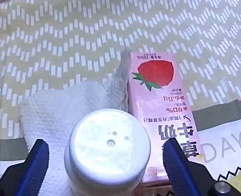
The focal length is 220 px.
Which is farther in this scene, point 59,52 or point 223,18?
point 223,18

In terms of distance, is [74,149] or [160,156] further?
[160,156]

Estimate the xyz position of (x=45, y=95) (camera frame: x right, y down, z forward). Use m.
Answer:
(-0.068, -0.002, 0.194)

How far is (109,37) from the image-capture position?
279 mm

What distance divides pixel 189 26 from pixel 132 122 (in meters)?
0.25

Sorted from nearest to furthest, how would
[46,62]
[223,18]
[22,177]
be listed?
[22,177] < [46,62] < [223,18]

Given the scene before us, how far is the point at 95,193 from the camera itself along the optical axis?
0.339 feet

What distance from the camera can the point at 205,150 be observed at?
191mm

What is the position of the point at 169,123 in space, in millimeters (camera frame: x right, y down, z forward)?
(36, 19, 162)

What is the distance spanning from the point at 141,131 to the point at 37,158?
51mm

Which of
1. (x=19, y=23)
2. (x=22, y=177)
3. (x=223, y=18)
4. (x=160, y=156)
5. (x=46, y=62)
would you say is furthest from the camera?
(x=223, y=18)

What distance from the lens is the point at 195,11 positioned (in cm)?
32.3

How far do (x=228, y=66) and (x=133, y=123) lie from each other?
203mm

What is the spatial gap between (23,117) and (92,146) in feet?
0.38

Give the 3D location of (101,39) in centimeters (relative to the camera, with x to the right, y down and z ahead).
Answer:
(-2.4, -7.5, 27.7)

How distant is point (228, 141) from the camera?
0.20 m

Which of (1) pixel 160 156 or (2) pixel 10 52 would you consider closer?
(1) pixel 160 156

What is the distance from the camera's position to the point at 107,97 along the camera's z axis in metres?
0.22

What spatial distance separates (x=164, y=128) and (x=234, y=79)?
5.62 inches

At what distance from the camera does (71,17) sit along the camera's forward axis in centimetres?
29.8

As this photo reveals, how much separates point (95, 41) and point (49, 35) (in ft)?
0.21

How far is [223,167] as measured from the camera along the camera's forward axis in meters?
0.18

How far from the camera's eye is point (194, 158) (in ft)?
0.48
